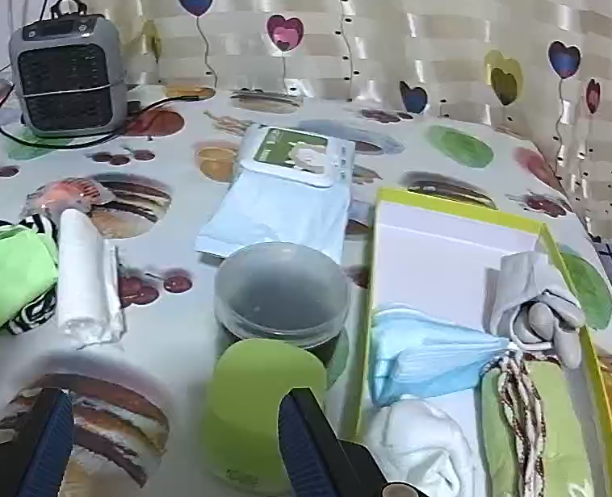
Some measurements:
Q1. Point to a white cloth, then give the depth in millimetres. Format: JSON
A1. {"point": [425, 453], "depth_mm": 187}

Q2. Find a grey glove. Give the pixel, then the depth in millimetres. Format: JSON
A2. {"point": [534, 307], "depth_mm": 285}

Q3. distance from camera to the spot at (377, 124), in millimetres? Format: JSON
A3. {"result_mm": 592}

